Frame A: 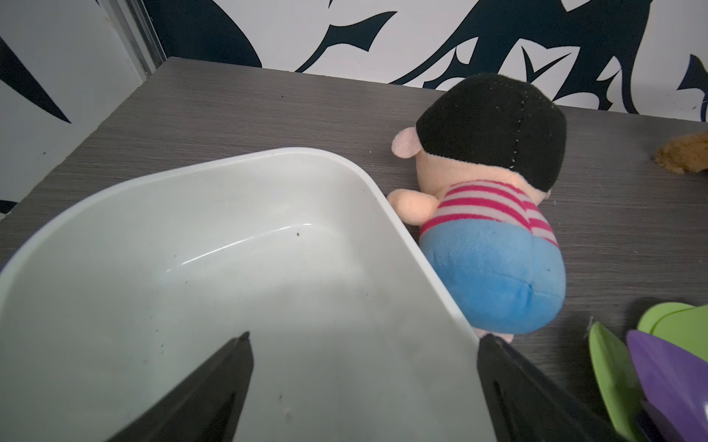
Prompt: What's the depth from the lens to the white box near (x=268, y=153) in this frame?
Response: 0.150m

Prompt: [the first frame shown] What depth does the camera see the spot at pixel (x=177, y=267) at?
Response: 0.164m

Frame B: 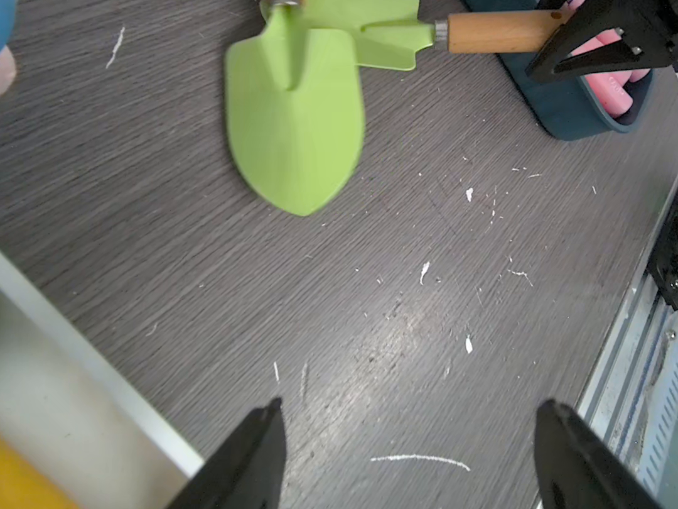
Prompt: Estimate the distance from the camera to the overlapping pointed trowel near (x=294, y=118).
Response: 0.218m

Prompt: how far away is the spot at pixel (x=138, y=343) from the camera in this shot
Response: 0.209m

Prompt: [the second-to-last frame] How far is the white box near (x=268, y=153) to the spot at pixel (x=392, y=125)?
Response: 0.208m

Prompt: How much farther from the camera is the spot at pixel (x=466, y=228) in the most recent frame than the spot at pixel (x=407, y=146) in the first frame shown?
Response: 0.107m

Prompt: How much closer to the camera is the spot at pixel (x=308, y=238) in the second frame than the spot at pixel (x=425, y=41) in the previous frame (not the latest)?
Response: 0.118m

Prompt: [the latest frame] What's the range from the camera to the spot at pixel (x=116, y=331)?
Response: 0.206m

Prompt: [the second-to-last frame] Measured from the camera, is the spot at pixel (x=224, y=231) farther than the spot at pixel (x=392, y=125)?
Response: No

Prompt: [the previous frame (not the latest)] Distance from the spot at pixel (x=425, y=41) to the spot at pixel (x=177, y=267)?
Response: 0.405m

